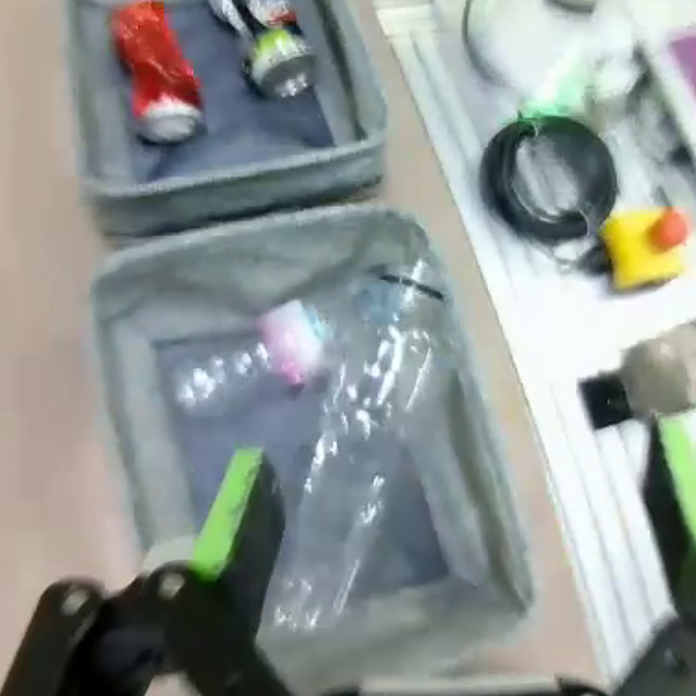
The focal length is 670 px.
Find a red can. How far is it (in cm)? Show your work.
Location: (157, 72)
Opposite edges: (130, 79), (189, 63)
Apparent size = √((189 − 130)² + (79 − 63)²) = 61 px
Real size ≈ 4.8 cm
Depth = focal length × real size ÷ apparent size = 670 × 4.8 ÷ 61 = 52.7 cm
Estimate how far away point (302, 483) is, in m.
0.443
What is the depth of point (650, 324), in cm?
67.8
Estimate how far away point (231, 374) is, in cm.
46.2
